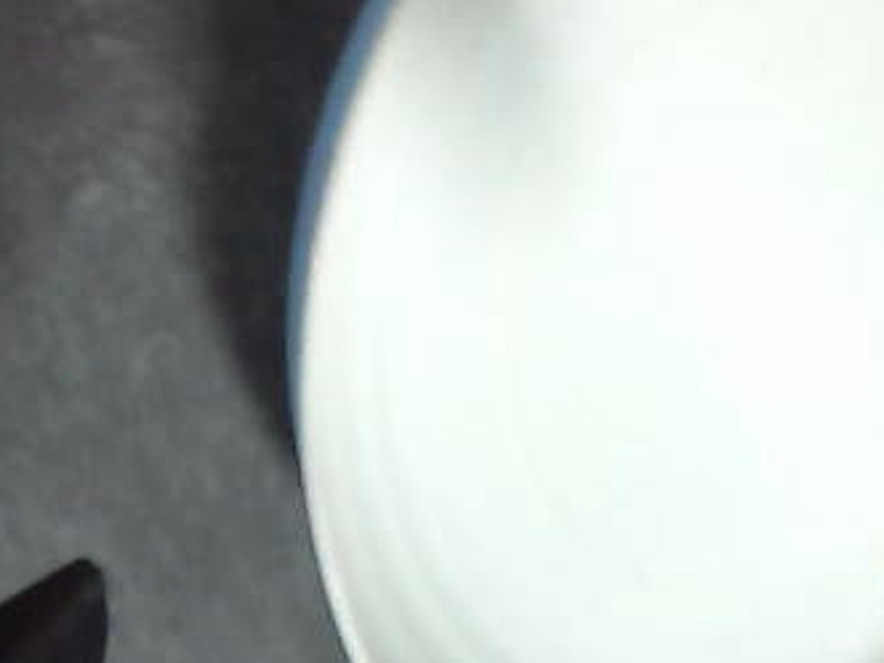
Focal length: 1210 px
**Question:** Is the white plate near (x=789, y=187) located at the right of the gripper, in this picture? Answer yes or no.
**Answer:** yes

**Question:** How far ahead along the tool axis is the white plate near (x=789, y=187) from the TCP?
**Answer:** 9.8 centimeters.

